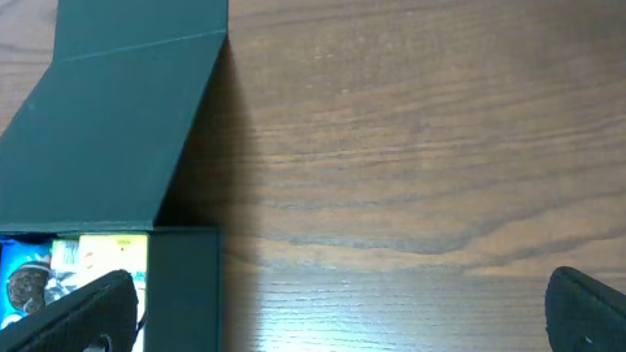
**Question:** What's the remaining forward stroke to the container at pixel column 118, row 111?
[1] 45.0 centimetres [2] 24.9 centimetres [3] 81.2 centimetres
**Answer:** 2

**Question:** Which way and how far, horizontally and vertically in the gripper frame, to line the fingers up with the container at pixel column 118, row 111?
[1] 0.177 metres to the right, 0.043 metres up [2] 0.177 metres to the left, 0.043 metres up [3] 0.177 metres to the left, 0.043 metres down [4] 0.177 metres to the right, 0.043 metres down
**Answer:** 3

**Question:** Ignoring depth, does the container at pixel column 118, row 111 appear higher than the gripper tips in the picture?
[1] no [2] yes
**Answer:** 2

